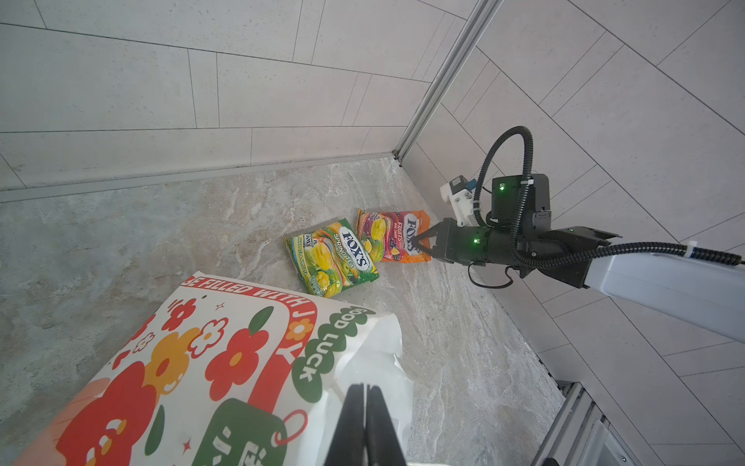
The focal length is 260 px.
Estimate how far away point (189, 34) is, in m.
0.356
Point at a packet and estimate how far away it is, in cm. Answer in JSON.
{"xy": [386, 230], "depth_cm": 53.8}
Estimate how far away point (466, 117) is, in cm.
66.1
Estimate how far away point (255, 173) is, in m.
0.548
